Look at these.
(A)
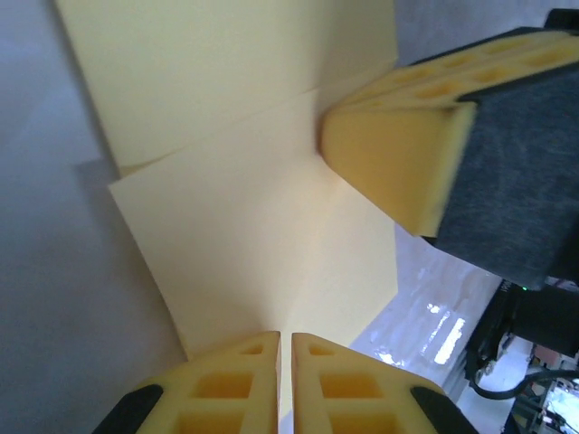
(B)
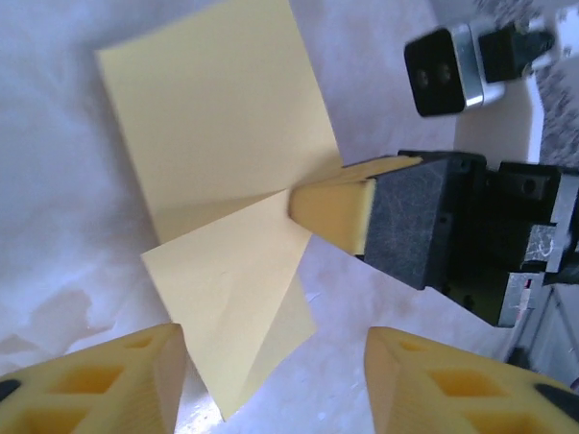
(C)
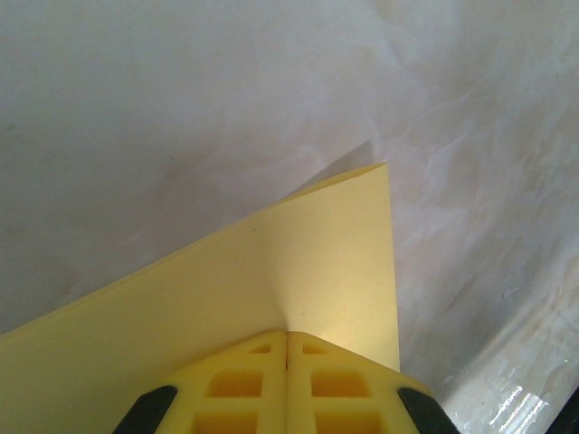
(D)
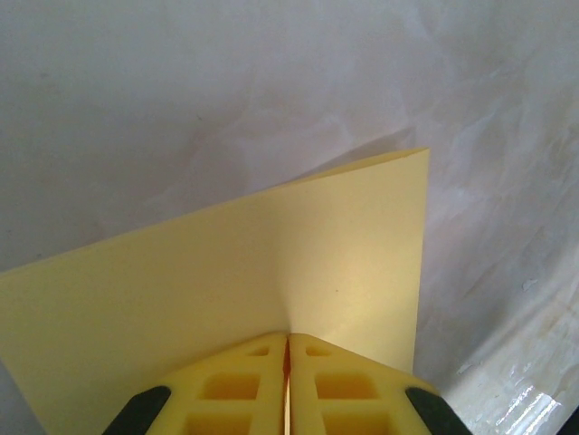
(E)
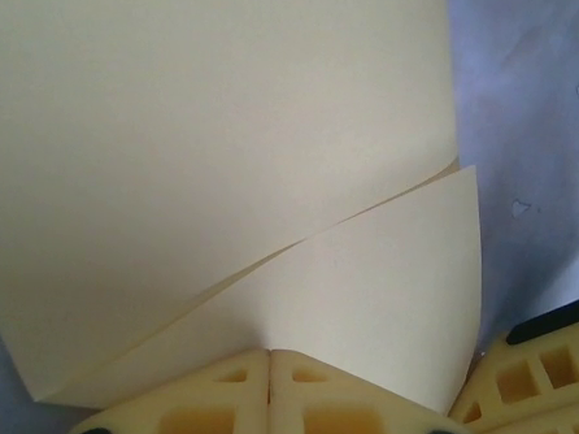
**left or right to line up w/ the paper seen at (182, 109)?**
Left.

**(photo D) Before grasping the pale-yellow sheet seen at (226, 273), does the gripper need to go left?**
yes

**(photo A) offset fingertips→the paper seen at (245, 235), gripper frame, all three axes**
1.1cm left, 2.7cm up and 1.3cm forward to get there.

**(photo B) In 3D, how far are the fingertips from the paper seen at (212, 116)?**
I estimate 11.9cm.

